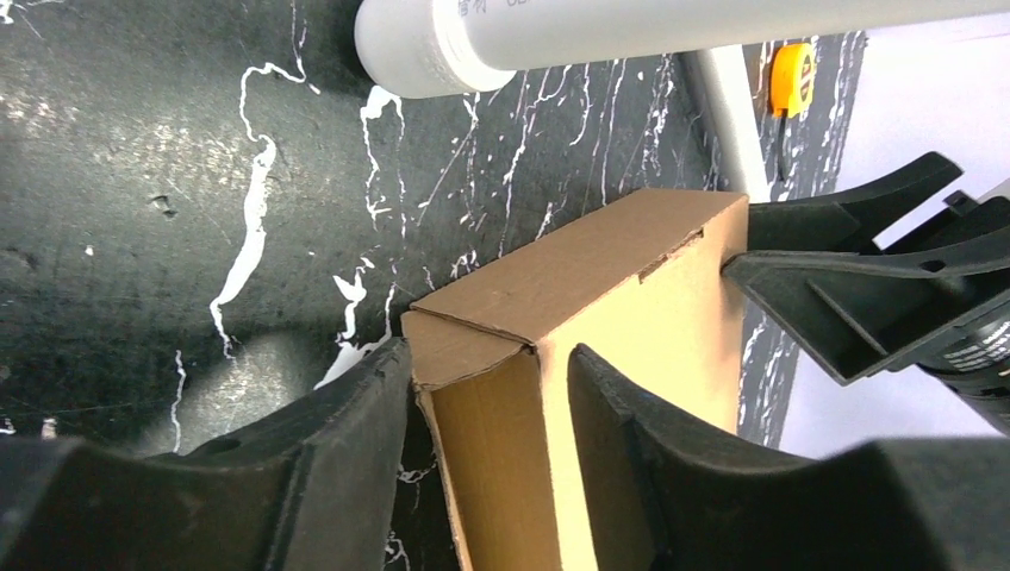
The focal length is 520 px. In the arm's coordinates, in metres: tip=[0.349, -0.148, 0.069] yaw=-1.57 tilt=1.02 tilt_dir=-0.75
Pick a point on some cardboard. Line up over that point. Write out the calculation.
Cardboard: at (611, 286)
Where the gripper would land: (469, 346)
Gap right in the picture ≈ 0.056 m
Gap up in the picture ≈ 0.012 m
Picture right, in the arm's axes = (cos(yaw), sin(yaw)) = (cos(-1.57), sin(-1.57)) = (0.001, -1.000)
Picture up, in the arm's axes = (-sin(yaw), cos(yaw)) = (1.000, 0.001)
Move = gap right · picture right + gap up · picture up = 0.056 · (0.001, -1.000) + 0.012 · (1.000, 0.001) = (0.012, -0.056) m
New position = tip + move = (0.349, -0.148) + (0.012, -0.056) = (0.361, -0.204) m
Length of the move = √(0.012² + (-0.056)²) = 0.057 m
Lined up to begin with (within 0.02 m)? 0.057 ≥ 0.02, so no
